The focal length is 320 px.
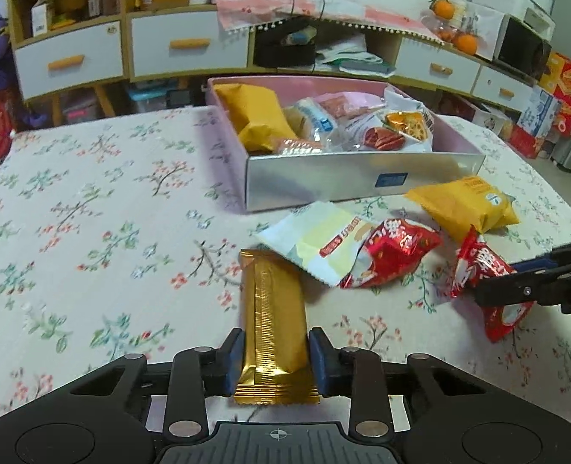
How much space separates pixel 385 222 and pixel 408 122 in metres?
0.148

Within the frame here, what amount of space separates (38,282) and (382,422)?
0.220 metres

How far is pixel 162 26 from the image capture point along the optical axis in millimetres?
742

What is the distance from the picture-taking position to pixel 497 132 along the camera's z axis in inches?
53.16

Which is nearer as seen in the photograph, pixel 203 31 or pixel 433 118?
pixel 433 118

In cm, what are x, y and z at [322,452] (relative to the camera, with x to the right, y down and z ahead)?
(0.7, 4.2, 5.1)

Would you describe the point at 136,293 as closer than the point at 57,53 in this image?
Yes

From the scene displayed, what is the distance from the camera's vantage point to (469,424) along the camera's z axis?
5.2 cm

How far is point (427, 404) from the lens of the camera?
6.5 cm

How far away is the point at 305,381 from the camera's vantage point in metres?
0.132

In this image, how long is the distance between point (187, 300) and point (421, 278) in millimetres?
155

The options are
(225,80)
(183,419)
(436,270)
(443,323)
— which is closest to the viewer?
(183,419)

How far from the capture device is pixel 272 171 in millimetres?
216

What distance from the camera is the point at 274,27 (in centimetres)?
84.4

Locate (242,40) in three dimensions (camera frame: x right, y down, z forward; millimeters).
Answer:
(-129, -596, 853)

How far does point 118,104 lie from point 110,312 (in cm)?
102.2

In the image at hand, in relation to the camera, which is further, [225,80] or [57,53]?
[57,53]

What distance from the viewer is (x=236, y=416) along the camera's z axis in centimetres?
12.8

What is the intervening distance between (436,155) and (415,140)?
2.3 cm

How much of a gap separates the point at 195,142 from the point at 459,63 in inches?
50.96

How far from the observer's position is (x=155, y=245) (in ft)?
0.673

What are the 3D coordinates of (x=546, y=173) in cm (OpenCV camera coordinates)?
(142.7, -35.8, 129.3)

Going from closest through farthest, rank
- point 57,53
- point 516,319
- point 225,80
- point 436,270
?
1. point 516,319
2. point 436,270
3. point 225,80
4. point 57,53
